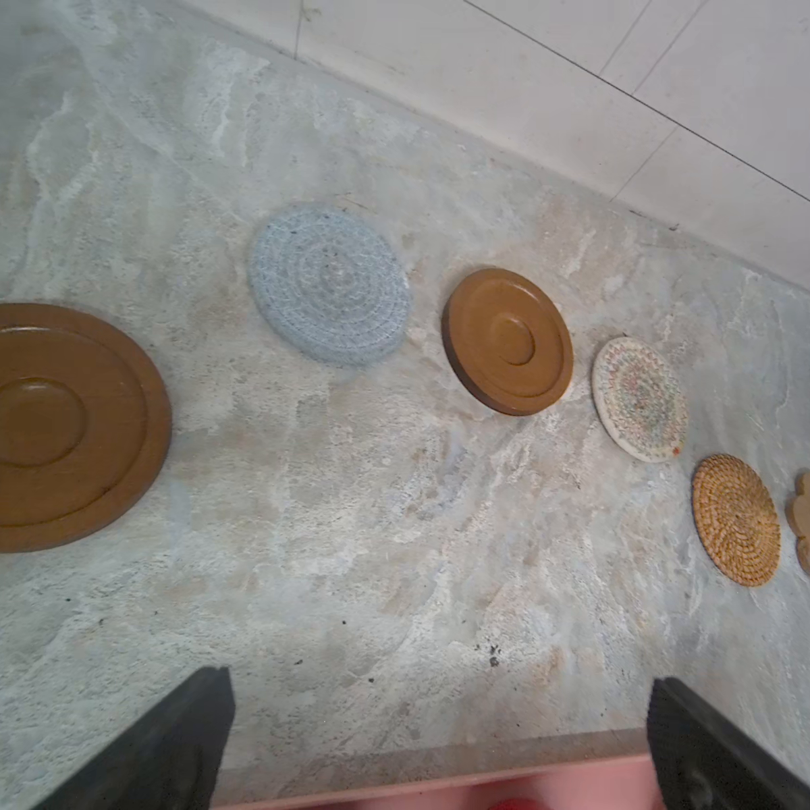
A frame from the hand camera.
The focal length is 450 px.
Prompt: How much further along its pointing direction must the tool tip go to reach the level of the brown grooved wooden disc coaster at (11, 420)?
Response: About 130 mm

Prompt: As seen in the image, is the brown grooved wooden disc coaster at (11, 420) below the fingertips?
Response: No

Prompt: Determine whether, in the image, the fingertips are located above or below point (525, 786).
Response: Above

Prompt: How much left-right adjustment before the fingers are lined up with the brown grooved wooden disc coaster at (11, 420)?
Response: Left 196 mm

